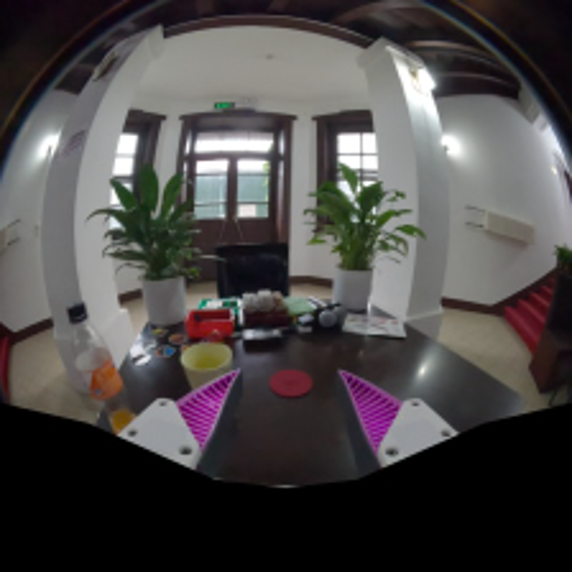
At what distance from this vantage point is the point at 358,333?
66.0 cm

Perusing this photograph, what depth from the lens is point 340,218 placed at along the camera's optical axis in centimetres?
78.3

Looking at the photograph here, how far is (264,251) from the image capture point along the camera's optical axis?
132.7 centimetres

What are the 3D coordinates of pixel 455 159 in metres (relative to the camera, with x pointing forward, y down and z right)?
(2.155, -1.881, 2.530)

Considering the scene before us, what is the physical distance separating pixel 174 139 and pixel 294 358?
390.6cm

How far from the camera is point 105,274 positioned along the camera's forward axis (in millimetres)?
1154

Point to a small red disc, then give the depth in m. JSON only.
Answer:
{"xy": [292, 384], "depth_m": 0.432}

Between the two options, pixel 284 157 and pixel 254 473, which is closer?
pixel 254 473

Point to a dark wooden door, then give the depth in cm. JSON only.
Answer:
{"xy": [246, 185], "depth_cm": 358.0}

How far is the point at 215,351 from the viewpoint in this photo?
40.3cm

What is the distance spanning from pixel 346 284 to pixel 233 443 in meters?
0.67

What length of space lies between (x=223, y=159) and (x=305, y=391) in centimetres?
396.7

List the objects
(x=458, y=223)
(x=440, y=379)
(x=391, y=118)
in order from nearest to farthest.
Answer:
(x=440, y=379) → (x=391, y=118) → (x=458, y=223)

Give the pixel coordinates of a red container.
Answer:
(210,325)

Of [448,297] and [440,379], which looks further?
[448,297]

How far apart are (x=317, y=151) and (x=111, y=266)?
3.51 metres

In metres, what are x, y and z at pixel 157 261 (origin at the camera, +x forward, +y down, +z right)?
(0.613, -0.072, -0.410)

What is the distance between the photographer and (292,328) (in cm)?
69.1

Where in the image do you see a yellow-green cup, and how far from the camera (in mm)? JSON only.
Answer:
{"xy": [205, 363], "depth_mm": 400}

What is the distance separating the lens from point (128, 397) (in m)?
0.32

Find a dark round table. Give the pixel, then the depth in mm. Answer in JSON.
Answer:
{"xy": [435, 384], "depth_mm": 385}

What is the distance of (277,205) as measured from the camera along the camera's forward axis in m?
3.74
